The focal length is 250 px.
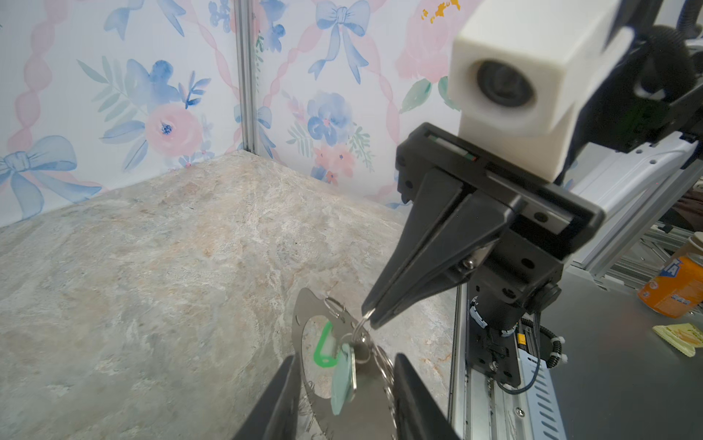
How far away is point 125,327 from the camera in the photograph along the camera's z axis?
0.310 m

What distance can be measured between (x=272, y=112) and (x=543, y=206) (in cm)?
78.6

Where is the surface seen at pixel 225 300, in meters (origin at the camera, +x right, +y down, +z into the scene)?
(-0.179, 0.105, 0.363)

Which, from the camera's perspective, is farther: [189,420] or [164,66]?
[164,66]

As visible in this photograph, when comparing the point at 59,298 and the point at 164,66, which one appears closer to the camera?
the point at 59,298

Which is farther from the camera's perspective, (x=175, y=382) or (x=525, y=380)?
(x=525, y=380)

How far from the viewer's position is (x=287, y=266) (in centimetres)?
43.3

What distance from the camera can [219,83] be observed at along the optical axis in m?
0.679

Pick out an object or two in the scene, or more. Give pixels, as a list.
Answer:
- pale mint key (343, 377)
- bright green key (322, 351)
- taupe-grey key ring (300, 323)

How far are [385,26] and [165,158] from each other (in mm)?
604

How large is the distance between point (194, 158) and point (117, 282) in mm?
425

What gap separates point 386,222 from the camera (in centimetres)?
59.7

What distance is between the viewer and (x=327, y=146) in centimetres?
73.4

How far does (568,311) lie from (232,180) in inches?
30.50

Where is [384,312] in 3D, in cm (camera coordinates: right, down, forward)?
(1.9, 4.1, 12.1)

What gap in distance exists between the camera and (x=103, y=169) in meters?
0.516

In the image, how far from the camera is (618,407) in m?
0.335

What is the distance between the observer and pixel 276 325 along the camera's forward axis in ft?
1.133
